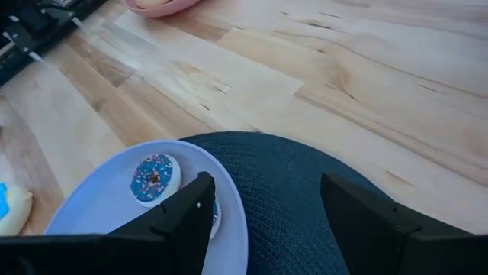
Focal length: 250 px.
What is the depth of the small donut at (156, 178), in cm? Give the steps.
True span ≈ 4.7 cm
Edges: (132, 194), (177, 163)
Apparent span = √((177 − 132)² + (194 − 163)²) = 55 px
Depth = focal length × true span / apparent span = 250 × 4.7 / 55 = 21.4 cm
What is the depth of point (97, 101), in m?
0.35
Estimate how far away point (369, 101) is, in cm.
22.1
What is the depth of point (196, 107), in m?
0.28
